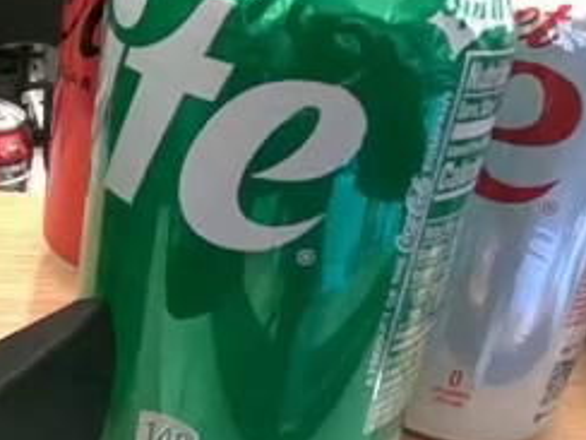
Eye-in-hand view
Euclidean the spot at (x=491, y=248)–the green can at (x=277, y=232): 7.9 cm
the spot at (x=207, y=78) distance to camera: 10.6 cm
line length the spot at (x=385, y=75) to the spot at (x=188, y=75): 2.7 cm
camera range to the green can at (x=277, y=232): 11.3 cm
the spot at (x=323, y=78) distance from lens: 10.4 cm
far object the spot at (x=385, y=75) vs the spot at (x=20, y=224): The spot at (x=20, y=224)
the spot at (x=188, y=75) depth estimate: 10.7 cm
